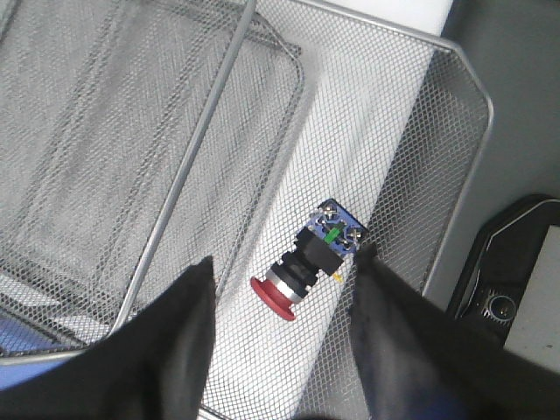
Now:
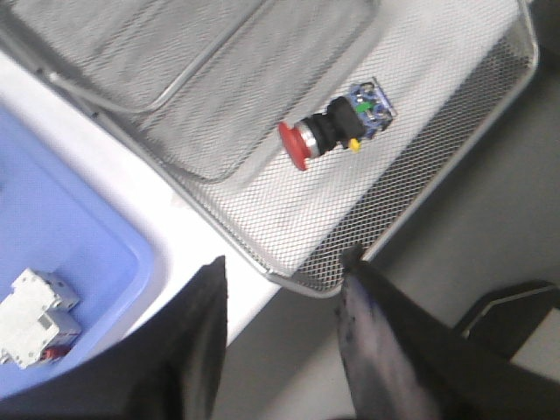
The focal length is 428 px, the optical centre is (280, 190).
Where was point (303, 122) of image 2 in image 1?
[273, 269]
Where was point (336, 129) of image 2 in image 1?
[310, 268]
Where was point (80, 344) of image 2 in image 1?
out of view
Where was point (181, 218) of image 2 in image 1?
hidden
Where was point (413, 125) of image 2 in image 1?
[379, 175]
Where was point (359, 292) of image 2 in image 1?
on the gripper
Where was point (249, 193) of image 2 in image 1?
[240, 303]
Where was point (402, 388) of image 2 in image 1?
on the gripper
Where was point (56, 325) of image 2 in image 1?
out of view
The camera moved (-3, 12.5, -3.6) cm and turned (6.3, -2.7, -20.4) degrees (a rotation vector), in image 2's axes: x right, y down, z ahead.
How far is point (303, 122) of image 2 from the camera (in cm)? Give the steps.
Match in image 1: (273, 269)
Lens distortion: small
With the camera's turn undone = (273, 269) rotated by (-6.3, 2.7, 20.4) degrees = (257, 314)
Shift in y = 314 - 122 = 192 px
Pixels from centre = 314 - 190 = 124 px
Depth = (focal length * move down - pixels from centre * move ahead) / shift = (428 * 12.5 - 124 * (-3.6)) / 192 = (5350 - (-446.4)) / 192 = 5796.4 / 192 = 30.2 cm
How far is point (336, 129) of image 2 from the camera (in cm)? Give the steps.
Match in image 1: (310, 268)
Lens distortion: small
With the camera's turn undone = (310, 268) rotated by (-6.3, 2.7, 20.4) degrees = (293, 327)
Shift in y = 327 - 129 = 198 px
Pixels from centre = 327 - 190 = 137 px
Depth = (focal length * move down - pixels from centre * move ahead) / shift = (428 * 12.5 - 137 * (-3.6)) / 198 = (5350 - (-493.2)) / 198 = 5843.2 / 198 = 29.5 cm
